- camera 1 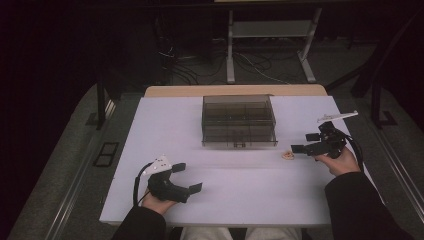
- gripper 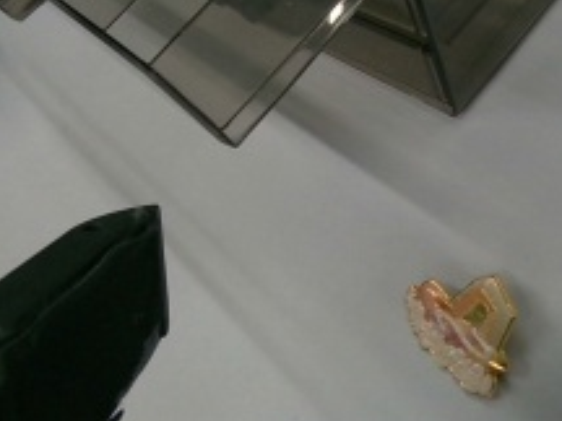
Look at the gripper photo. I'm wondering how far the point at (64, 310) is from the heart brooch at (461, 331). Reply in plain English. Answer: It's about 12 centimetres.
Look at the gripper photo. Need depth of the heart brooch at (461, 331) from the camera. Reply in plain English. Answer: The depth is 16 centimetres.
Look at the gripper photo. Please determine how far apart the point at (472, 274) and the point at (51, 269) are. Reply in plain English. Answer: The distance is about 13 centimetres.
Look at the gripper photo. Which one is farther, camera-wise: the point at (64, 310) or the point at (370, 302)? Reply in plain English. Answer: That's the point at (370, 302).
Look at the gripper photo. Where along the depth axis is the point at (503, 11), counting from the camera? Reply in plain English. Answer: Roughly 18 centimetres from the viewpoint.
